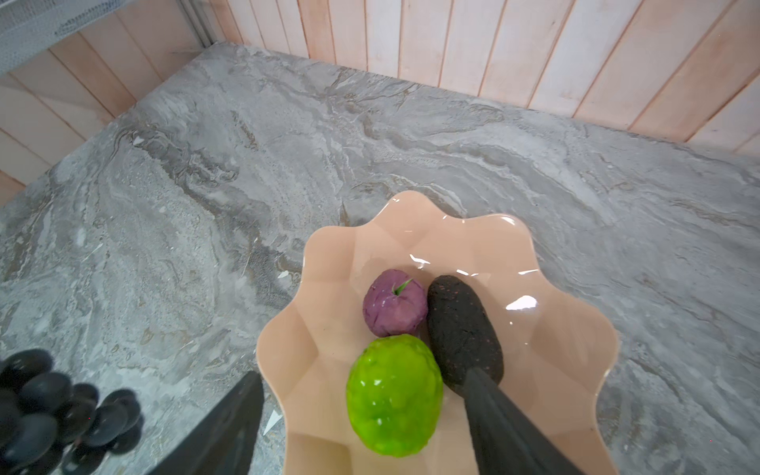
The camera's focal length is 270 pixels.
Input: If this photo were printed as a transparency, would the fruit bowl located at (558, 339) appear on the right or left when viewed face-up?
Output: Right.
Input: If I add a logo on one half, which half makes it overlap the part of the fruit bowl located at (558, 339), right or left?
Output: Right.
